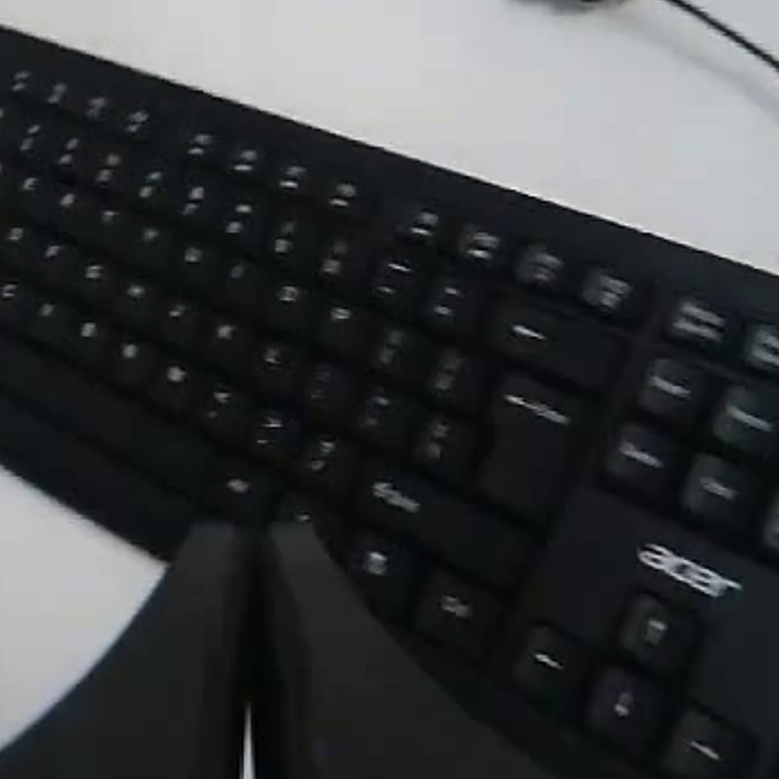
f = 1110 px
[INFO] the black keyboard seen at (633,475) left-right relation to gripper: Right.
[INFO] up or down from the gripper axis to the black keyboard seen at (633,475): Down.
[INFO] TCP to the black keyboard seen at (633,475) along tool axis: 6 inches.
